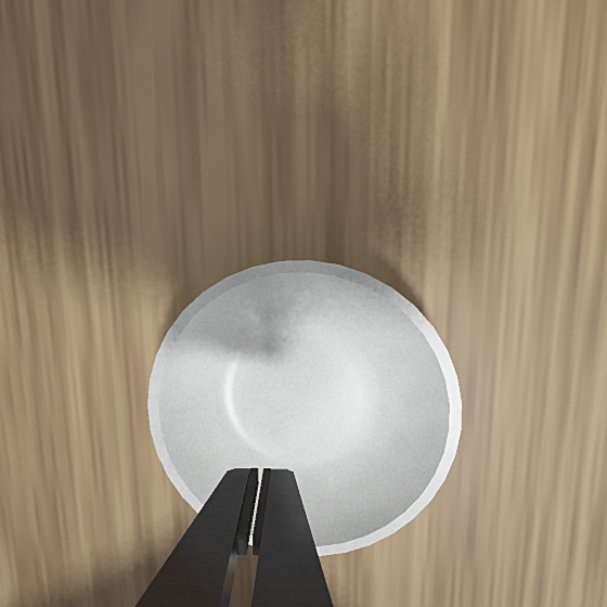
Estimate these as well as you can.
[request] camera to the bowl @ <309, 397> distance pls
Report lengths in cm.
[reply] 14.4 centimetres
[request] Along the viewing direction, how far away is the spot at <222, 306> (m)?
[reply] 0.130 metres
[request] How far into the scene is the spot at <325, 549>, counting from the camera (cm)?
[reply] 13.6 centimetres
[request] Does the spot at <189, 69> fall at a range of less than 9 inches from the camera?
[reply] yes
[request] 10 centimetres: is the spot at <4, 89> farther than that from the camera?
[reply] yes
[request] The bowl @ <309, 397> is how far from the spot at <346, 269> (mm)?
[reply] 44 millimetres
